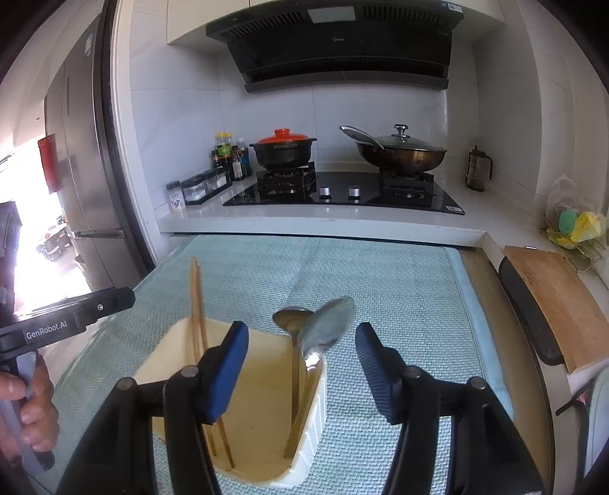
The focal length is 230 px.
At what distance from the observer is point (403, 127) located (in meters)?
0.626

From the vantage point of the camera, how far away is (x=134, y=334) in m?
0.357

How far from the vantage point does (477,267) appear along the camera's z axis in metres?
0.430

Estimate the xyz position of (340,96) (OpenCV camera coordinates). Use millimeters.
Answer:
(176, -738, 830)

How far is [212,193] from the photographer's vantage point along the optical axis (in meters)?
0.863

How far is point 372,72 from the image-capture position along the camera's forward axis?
667 millimetres

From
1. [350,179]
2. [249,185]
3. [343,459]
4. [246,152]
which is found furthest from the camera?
[246,152]

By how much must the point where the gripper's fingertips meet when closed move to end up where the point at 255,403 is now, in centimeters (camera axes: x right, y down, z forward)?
(-5.7, 13.7, 12.1)

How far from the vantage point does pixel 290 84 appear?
0.785m

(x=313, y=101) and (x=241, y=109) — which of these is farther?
(x=241, y=109)

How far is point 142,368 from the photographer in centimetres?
16.8

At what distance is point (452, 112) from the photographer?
708 mm

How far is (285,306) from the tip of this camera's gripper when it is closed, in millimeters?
284

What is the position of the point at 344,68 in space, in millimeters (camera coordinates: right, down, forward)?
(176, -787, 687)

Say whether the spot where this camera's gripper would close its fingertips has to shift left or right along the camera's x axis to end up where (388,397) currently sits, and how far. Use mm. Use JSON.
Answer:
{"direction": "right", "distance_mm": 30}

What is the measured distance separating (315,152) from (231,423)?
107.3 centimetres

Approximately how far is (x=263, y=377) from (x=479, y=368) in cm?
30.4

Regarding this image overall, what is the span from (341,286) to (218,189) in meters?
0.717

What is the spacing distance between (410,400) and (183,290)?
0.498 metres

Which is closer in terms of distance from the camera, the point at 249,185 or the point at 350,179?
the point at 350,179

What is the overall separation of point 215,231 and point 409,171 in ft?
2.040

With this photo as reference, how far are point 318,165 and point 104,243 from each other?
1.120 meters

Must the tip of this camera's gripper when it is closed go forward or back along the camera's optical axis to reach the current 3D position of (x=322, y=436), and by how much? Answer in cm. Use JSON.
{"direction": "forward", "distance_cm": 8.6}

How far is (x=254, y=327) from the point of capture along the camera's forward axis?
0.369m

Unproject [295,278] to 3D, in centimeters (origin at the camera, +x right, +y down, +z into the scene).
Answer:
(-1.0, 3.0, 47.2)

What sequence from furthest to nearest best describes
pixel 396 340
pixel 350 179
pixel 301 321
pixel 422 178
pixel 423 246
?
pixel 350 179, pixel 422 178, pixel 423 246, pixel 396 340, pixel 301 321

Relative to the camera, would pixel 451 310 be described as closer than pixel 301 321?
No
